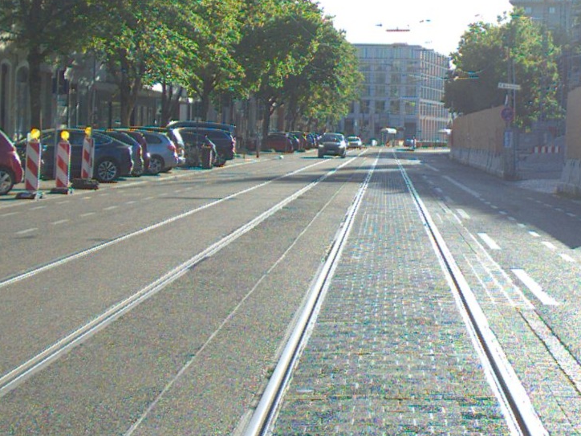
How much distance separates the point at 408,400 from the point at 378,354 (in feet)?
5.13

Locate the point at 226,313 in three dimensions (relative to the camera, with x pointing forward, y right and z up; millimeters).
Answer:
(11129, -528, -763)

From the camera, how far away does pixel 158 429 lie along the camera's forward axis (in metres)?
6.88

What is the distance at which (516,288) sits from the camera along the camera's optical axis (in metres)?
13.2

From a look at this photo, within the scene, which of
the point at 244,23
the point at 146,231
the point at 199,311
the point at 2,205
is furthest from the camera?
the point at 244,23

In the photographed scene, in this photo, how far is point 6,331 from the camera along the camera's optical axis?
992cm

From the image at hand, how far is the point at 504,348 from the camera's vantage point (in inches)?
370

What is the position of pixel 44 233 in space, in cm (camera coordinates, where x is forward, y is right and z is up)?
(1946, -354, -20)

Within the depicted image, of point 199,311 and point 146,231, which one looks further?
point 146,231

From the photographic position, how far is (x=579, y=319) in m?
11.1

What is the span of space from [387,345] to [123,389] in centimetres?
247

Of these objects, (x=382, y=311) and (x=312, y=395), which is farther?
(x=382, y=311)

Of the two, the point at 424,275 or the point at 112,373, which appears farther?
the point at 424,275

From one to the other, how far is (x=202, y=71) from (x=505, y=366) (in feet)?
163

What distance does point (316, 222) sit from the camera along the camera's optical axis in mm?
22372

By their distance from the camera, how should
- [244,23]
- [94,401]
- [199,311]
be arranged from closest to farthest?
[94,401] → [199,311] → [244,23]

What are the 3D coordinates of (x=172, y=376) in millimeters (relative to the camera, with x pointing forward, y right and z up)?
(8253, -721, -929)

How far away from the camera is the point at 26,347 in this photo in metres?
9.24

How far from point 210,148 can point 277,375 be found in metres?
49.0

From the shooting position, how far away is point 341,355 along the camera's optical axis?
9.12m

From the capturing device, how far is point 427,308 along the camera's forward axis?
11506 mm

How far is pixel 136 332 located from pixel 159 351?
2.87 ft

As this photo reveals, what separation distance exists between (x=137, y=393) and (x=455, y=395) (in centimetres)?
185
